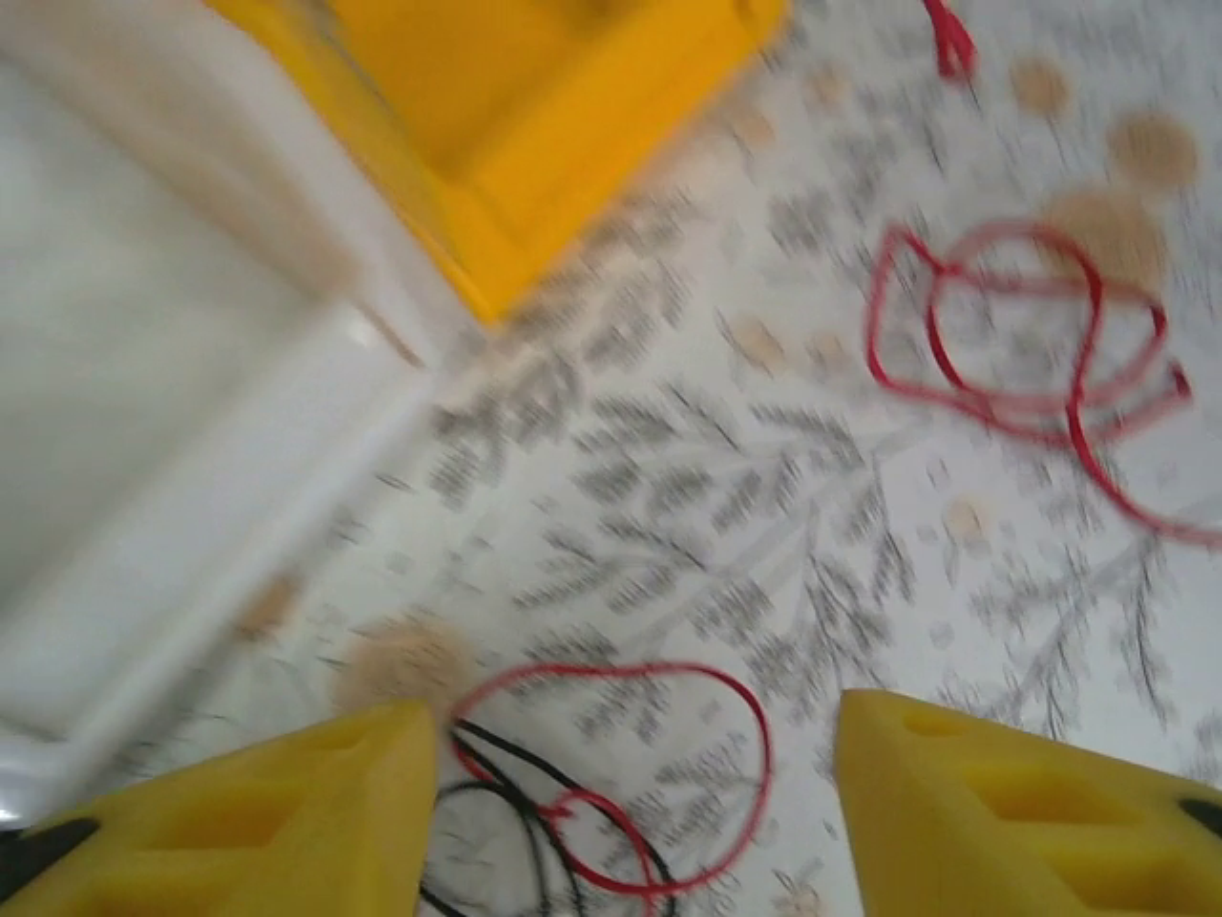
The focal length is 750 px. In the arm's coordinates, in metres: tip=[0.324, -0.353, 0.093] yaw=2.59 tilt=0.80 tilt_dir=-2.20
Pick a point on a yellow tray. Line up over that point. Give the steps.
Yellow tray: at (485, 142)
Going straight down, the gripper lands at: (605, 729)
Offset right in the image ~ -0.026 m
Offset up in the image ~ 0.112 m
Image right, in the arm's axes = (cos(yaw), sin(yaw)) = (cos(2.59), sin(2.59)) = (-0.852, 0.524)
Image up, in the arm's axes = (-sin(yaw), cos(yaw)) = (-0.524, -0.852)
Move = offset right * image right + offset up * image up = -0.026 * (-0.852, 0.524) + 0.112 * (-0.524, -0.852) = (-0.037, -0.109) m
New position = tip + move = (0.324, -0.353) + (-0.037, -0.109) = (0.287, -0.462) m
Distance to move = sqrt((-0.037)**2 + (-0.109)**2) = 0.115 m
Lined up already (within 0.02 m)? 0.115 >= 0.02, so no
